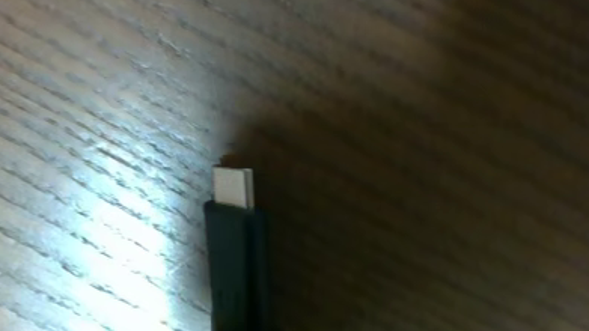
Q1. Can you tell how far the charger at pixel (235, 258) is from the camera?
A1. 85 millimeters.

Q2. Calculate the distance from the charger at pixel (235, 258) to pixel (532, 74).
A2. 56 millimeters.

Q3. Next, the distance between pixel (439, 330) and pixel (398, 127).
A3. 40 millimeters.

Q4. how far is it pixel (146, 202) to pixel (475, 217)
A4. 58 millimeters.

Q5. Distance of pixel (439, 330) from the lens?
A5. 94 millimeters.

